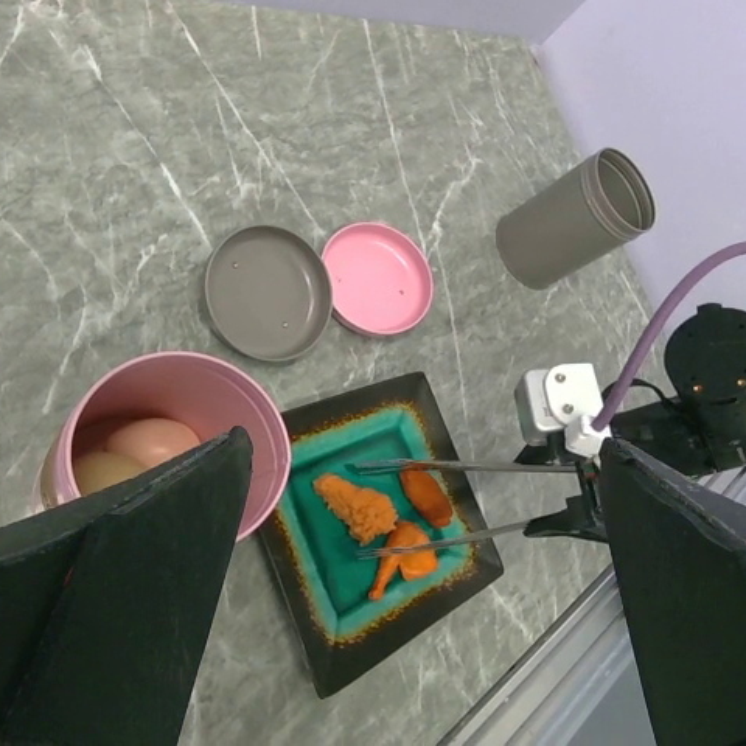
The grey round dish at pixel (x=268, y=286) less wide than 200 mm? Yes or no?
yes

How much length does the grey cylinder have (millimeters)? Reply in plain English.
Looks like 183 mm.

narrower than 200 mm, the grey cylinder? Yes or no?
yes

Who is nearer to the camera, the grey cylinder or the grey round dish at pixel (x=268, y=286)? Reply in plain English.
Should be the grey round dish.

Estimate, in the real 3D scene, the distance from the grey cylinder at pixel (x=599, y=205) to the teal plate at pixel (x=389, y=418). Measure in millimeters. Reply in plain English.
Around 308 mm, point to point.

